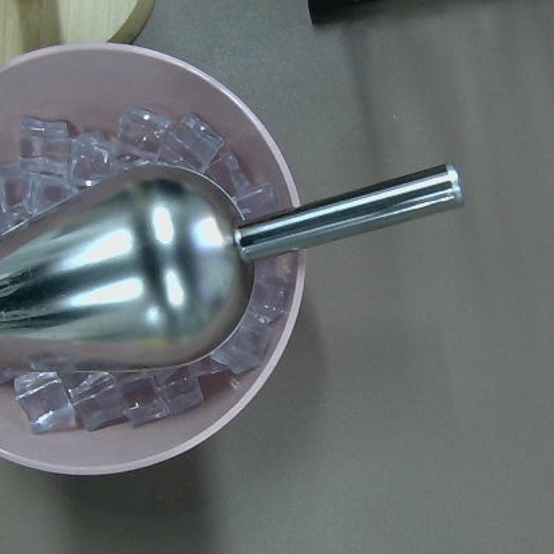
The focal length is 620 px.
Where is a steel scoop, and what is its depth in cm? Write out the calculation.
Position in the image: (102, 274)
Edges: (199, 176), (204, 356)
Size in pixels = √((204 − 199)² + (356 − 176)²) = 180 px
Real size ≈ 8.2 cm
Depth = focal length × real size ÷ size in pixels = 620 × 8.2 ÷ 180 = 28.2 cm
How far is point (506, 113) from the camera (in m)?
0.375
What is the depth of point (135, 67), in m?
0.300
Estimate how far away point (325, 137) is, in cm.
37.9
